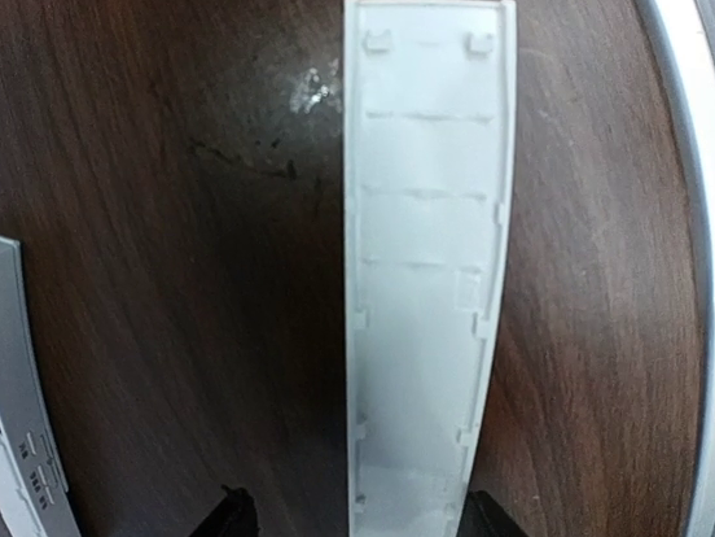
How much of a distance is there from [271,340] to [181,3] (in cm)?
7.4

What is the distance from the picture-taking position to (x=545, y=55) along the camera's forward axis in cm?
6.6

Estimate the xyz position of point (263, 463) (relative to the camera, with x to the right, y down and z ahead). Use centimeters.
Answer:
(-2.5, 5.1, 10.5)

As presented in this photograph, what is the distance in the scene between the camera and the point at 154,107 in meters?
0.080

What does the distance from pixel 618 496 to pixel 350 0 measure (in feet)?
0.436

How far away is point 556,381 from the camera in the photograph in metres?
0.085

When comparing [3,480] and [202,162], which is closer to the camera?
[202,162]

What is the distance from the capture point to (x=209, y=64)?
0.249 feet

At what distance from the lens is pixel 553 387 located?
0.281 feet

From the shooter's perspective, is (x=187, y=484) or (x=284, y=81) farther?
(x=187, y=484)

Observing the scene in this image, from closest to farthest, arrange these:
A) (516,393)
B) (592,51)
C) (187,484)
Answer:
(592,51) < (516,393) < (187,484)

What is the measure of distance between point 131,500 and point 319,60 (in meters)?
0.148

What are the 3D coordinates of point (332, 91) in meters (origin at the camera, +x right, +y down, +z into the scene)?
(-0.005, -0.032, 0.074)

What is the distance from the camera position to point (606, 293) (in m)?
0.078

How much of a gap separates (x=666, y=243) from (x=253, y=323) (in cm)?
8.8

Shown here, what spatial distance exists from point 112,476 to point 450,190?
0.140 m

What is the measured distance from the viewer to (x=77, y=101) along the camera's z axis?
8.2 centimetres

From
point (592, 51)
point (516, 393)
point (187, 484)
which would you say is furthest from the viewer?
point (187, 484)

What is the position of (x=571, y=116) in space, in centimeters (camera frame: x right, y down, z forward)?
(3.8, -2.8, 6.9)

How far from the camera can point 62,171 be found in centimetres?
8.8

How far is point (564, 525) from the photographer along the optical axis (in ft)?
0.323

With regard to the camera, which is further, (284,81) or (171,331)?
(171,331)

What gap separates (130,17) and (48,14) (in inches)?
1.11
